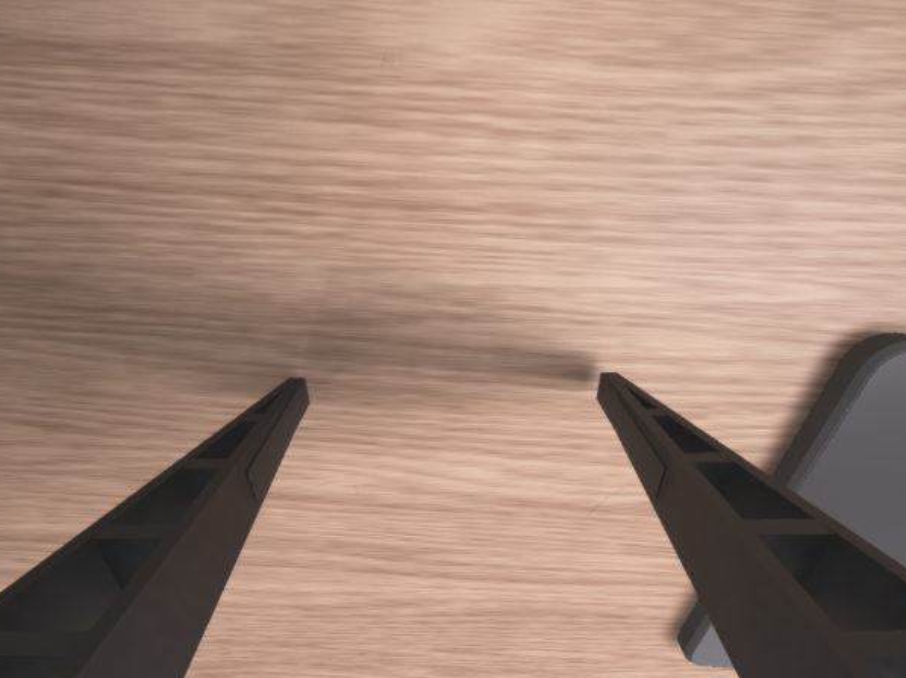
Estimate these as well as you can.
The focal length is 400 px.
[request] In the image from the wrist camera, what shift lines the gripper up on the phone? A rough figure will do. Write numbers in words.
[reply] right eleven centimetres, down two centimetres
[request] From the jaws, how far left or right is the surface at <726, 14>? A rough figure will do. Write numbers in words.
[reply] right five centimetres
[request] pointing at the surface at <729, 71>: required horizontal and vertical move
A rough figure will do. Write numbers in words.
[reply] right six centimetres, up seven centimetres
